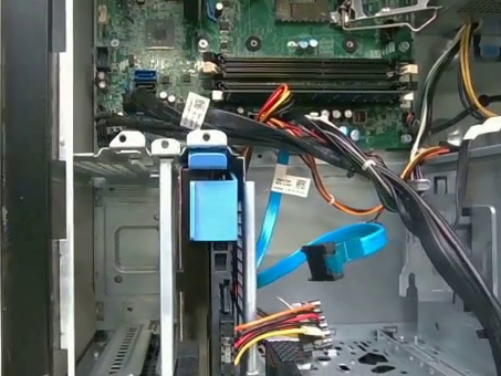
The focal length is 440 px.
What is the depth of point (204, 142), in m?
0.19
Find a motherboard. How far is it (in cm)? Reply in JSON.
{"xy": [225, 11], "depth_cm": 33.6}
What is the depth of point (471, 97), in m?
0.31
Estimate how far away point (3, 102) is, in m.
0.17
